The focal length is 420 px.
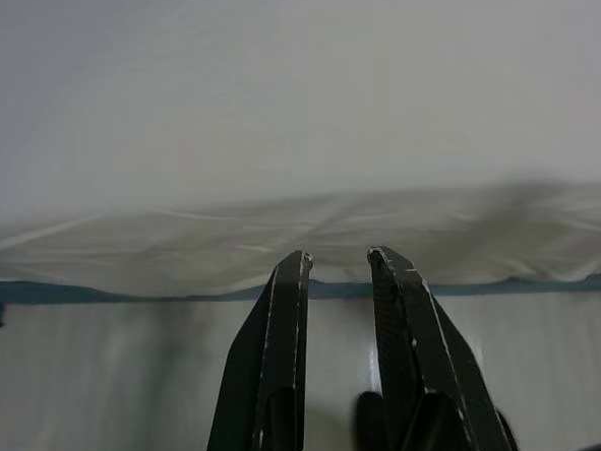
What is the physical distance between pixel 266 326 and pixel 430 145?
0.906 ft

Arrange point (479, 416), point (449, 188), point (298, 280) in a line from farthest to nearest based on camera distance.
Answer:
point (449, 188) > point (298, 280) > point (479, 416)

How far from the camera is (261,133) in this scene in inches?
13.03

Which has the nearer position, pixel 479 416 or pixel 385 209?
pixel 479 416

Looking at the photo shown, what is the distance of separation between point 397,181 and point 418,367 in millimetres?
253

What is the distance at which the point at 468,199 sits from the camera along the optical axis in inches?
12.28

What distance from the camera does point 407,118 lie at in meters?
0.327

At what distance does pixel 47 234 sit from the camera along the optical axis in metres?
0.323

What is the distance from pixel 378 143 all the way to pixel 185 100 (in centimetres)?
16.4

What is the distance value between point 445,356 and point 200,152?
0.288m

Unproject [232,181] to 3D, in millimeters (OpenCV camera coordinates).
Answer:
(-51, -34, 316)

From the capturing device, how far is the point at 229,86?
1.143 ft

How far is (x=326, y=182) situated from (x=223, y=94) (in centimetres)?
11.9

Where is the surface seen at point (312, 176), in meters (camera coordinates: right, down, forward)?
(0.009, -0.038, 0.314)

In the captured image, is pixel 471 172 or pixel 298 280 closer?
pixel 298 280

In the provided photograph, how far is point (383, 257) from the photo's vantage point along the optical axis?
0.317 ft

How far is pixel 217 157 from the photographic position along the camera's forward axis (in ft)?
1.069

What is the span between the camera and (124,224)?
1.046 ft

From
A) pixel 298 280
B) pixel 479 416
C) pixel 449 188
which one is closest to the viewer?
pixel 479 416

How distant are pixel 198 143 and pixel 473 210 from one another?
0.222 meters

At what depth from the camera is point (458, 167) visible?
1.028 feet

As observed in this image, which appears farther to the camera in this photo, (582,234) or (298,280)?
(582,234)

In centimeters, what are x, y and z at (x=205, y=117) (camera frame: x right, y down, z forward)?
(-7.7, -8.9, 34.0)
